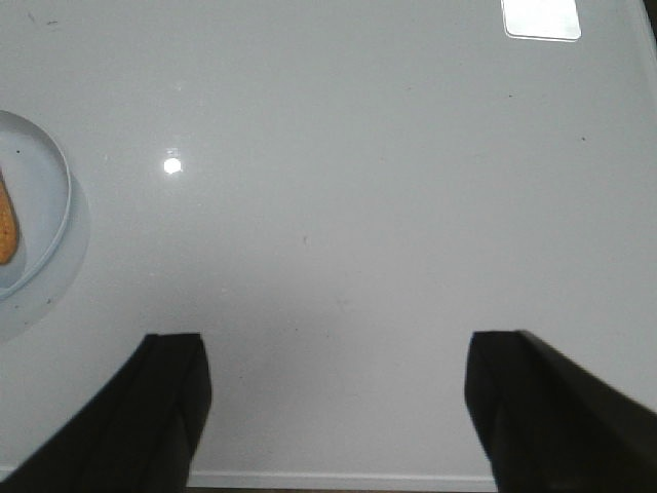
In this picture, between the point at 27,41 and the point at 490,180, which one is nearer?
the point at 490,180

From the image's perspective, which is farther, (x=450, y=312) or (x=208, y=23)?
(x=208, y=23)

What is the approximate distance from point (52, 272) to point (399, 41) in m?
0.381

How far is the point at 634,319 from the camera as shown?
410 millimetres

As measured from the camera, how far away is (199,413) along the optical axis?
0.103 meters

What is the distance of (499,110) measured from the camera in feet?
1.588

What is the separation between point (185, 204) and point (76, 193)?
90 mm

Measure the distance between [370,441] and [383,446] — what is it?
1.0cm

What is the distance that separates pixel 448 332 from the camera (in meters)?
0.397

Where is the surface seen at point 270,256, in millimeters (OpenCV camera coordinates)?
(-45, 18, 412)

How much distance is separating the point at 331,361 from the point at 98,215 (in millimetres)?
224

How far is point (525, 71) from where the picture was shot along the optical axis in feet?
1.655

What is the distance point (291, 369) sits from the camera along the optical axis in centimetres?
37.9

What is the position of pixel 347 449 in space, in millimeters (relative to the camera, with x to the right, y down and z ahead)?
(16, 152, 360)

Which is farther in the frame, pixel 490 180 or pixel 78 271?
pixel 490 180

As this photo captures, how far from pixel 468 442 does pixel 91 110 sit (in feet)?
1.364

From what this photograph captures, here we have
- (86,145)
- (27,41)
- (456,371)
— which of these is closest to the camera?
(456,371)

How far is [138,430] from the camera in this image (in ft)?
0.269

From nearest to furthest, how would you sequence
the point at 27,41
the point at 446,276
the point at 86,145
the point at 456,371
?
the point at 456,371 < the point at 446,276 < the point at 86,145 < the point at 27,41

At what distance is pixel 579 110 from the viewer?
489 millimetres

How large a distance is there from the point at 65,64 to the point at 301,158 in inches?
9.44

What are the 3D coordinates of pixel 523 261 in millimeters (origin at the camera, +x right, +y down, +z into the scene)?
(165, 22, 424)

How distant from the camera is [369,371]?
382 mm
